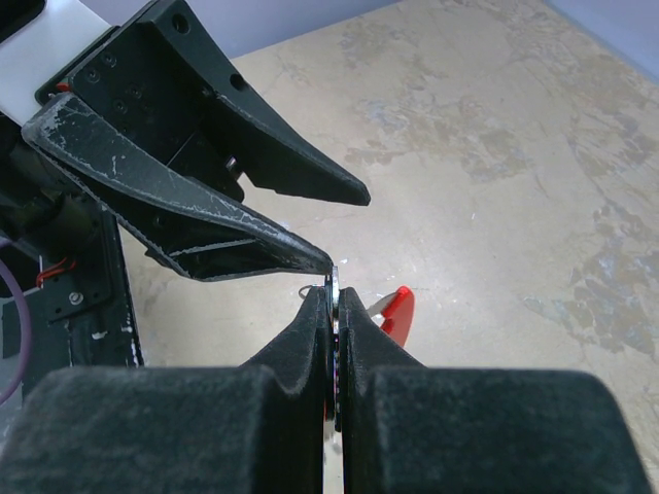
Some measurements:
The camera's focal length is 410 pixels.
Compute the depth of the point at x=104, y=24 in camera coordinates. 17.2cm.
Compute the depth of the point at x=576, y=261 in camera coordinates. 41.0cm.
Compute the depth of the point at x=38, y=197 in camera coordinates. 27.1cm.
Compute the depth of the point at x=482, y=237 in camera coordinates. 43.4cm.
Compute the depth of the point at x=327, y=315 in camera coordinates. 11.4cm.
Compute the depth of the point at x=147, y=110 in camera coordinates. 17.8cm.
